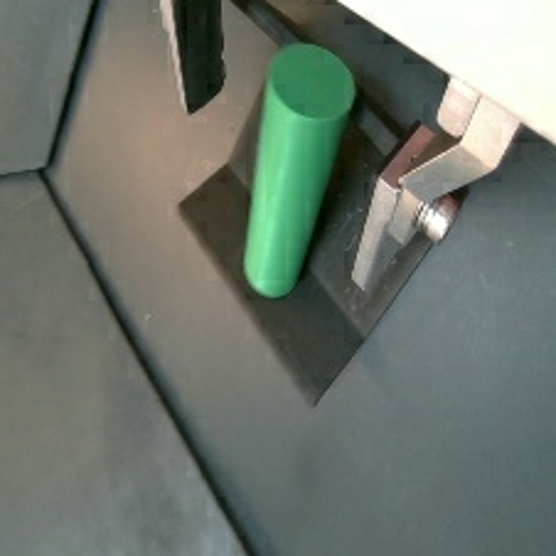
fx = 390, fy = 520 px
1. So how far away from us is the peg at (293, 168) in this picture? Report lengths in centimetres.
Depth: 14.9 cm.
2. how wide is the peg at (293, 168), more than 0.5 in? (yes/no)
Yes.
